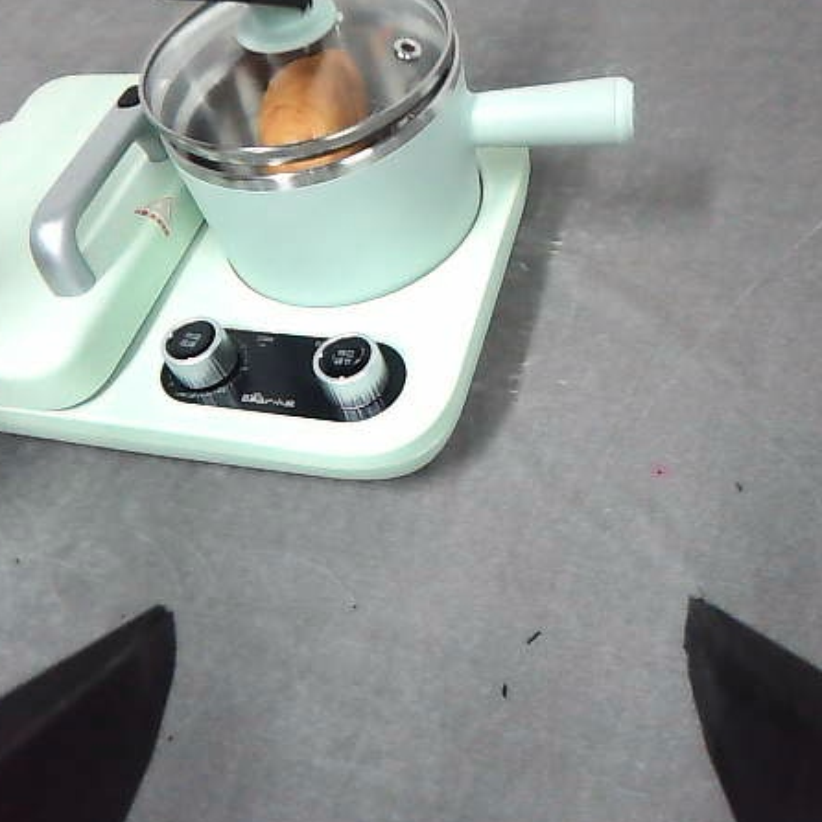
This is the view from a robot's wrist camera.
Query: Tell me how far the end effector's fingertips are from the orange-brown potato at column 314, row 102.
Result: About 0.35 m from the orange-brown potato at column 314, row 102.
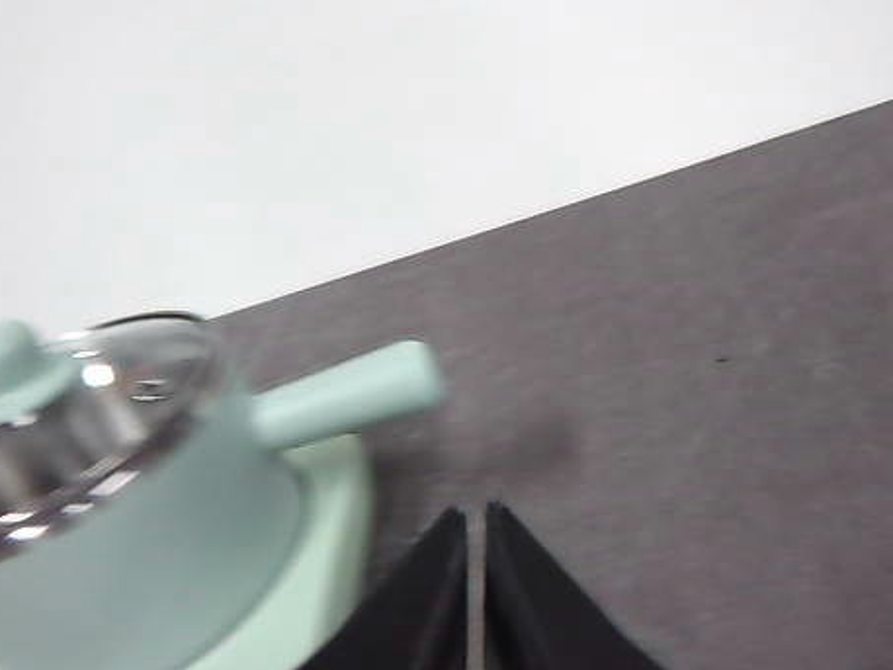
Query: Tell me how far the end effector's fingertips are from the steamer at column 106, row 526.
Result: About 0.24 m from the steamer at column 106, row 526.
